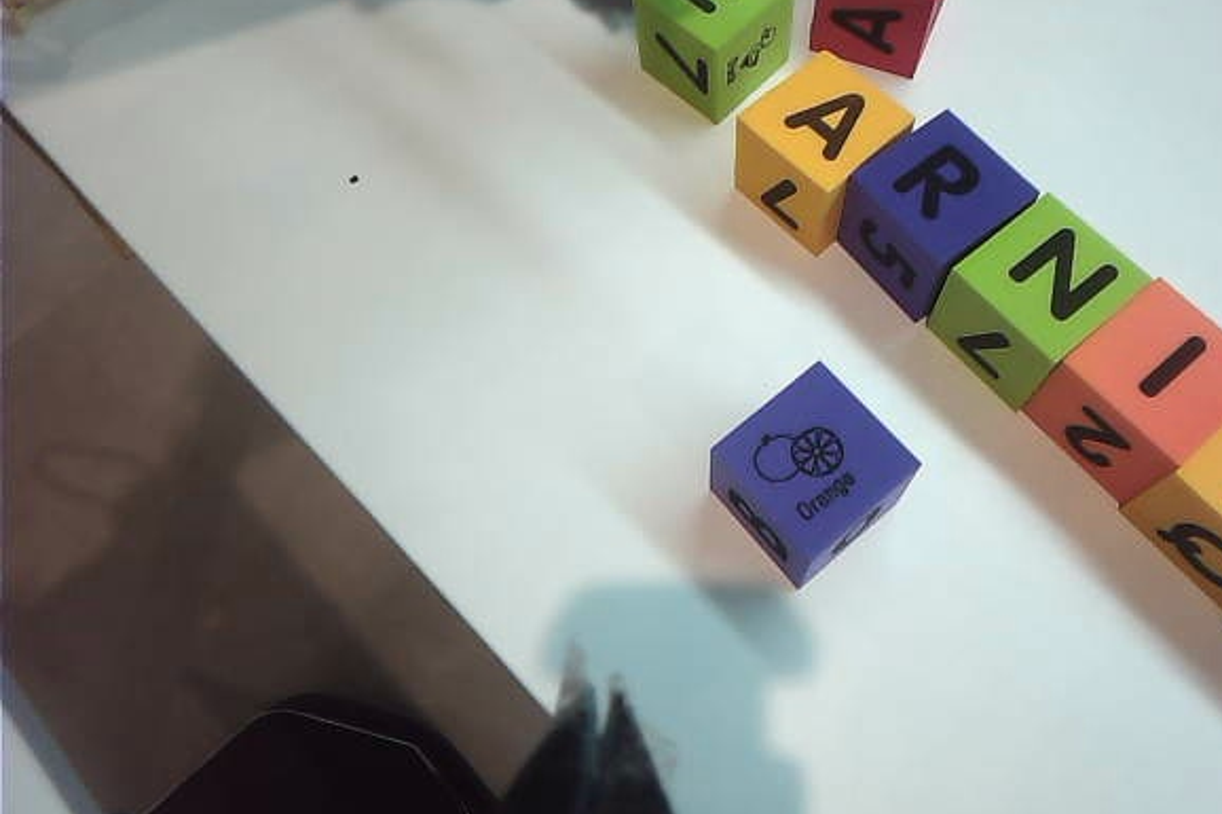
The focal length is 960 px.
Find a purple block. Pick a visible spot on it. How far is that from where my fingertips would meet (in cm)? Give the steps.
Where the fingertips would meet: pixel (599, 716), depth ≈ 9.6 cm
Purple block: pixel (810, 470), depth ≈ 32.2 cm
Forward = object depth − fingertip depth = 32.2 − 9.6 = 22.6 cm
Right of the fingertips ≈ 5.0 cm
Down from the fingertips ≈ 0.6 cm
Straight-line distance = √(forward² + right² + down²) = √(22.6² + 5.0² + 0.6²) = 23.2 cm
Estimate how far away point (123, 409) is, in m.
1.20
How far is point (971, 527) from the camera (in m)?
0.36
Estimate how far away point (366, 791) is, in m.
0.92
